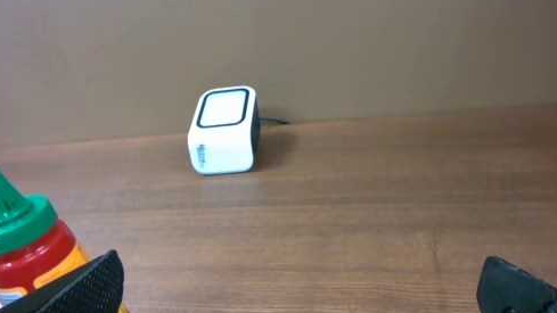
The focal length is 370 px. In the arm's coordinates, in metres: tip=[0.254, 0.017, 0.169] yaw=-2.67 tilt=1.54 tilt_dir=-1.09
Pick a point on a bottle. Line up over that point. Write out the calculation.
Bottle: pixel (24, 244)
Where the gripper would land: below the image
Offset right in the image ≈ -0.150 m
Offset up in the image ≈ 0.075 m
Image right, in the arm's axes = (cos(yaw), sin(yaw)) = (cos(-2.67), sin(-2.67)) = (-0.891, -0.454)
Image up, in the arm's axes = (-sin(yaw), cos(yaw)) = (0.454, -0.891)
Move = offset right × image right + offset up × image up = -0.150 × (-0.891, -0.454) + 0.075 × (0.454, -0.891) = (0.168, 0.001) m
Goal = tip + move = (0.254, 0.017) + (0.168, 0.001) = (0.422, 0.018) m
Length of the move = √(0.168² + 0.001²) = 0.168 m
Already lined up (within 0.02 m)? 0.168 ≥ 0.02, so no
